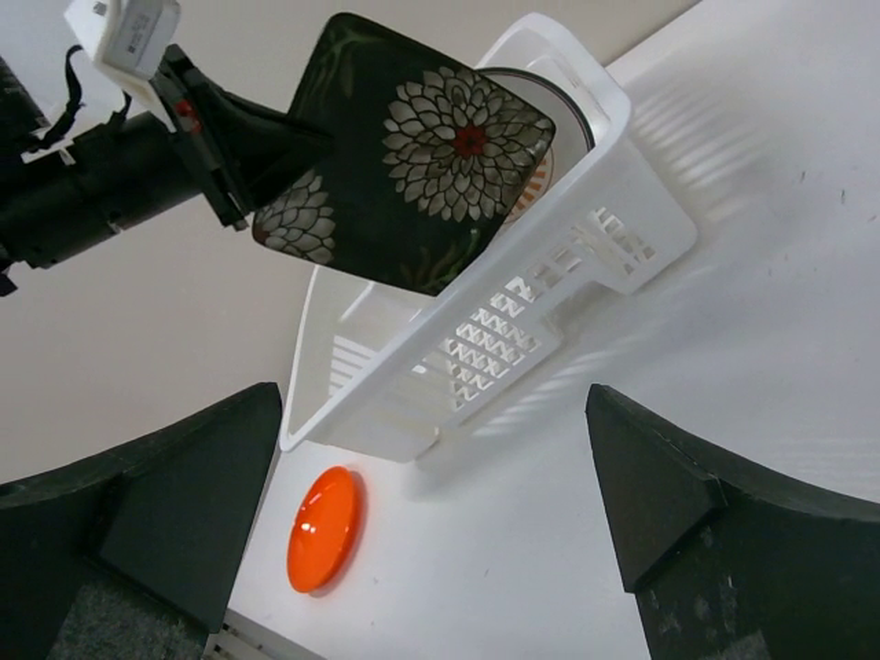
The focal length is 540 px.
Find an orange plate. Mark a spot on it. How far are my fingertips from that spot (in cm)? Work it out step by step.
Where the fingertips would meet: pixel (430, 395), depth ≈ 14.9 cm
Orange plate: pixel (327, 519), depth ≈ 67.3 cm
Forward = object depth − fingertip depth = 67.3 − 14.9 = 52.4 cm
Right of the fingertips ≈ -15.0 cm
Down from the fingertips ≈ 22.2 cm
Straight-line distance = √(forward² + right² + down²) = √(52.4² + (-15.0)² + 22.2²) = 58.9 cm
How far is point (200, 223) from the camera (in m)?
0.978
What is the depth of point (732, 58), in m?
0.490
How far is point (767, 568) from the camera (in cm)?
6.5
